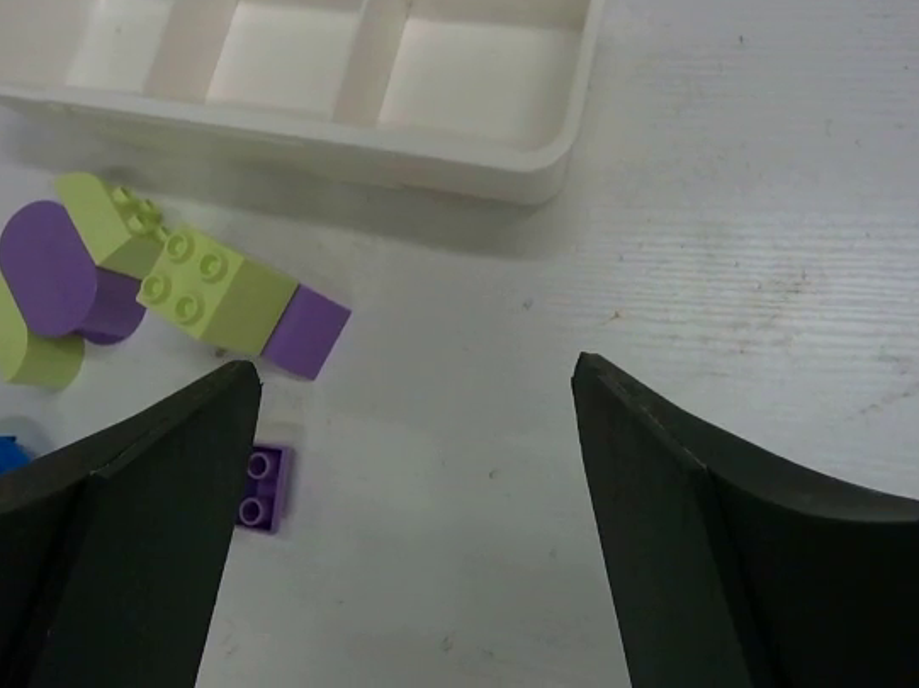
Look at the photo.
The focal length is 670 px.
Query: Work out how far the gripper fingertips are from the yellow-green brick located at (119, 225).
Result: roughly 17.8 centimeters
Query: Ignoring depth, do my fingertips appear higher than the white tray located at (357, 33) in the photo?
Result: No.
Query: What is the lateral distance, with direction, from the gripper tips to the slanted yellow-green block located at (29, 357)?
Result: That's 16.0 centimeters left.
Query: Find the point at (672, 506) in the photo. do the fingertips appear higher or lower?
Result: The fingertips are higher in the photo.
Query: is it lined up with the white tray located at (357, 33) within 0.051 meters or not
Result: yes
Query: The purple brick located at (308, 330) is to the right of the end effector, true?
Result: no
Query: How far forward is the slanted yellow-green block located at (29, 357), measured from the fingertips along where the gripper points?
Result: Around 7.1 centimeters to go.
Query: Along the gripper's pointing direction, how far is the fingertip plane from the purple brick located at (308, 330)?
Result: 7.3 centimeters in the pointing direction.
